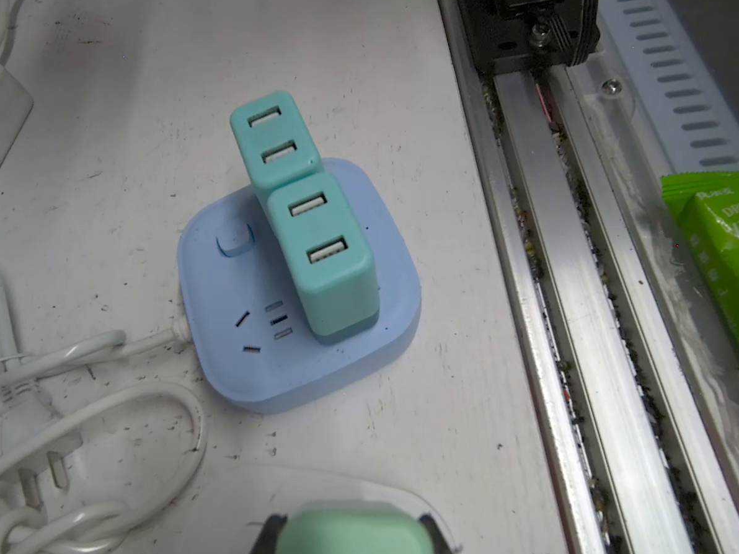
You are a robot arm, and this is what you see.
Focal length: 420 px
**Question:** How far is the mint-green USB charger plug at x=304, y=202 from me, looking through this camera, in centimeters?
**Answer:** 13.9 centimetres

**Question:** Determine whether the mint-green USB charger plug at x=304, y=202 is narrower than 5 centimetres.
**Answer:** yes

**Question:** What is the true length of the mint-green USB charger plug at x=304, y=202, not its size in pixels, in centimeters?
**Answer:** 8.9 centimetres

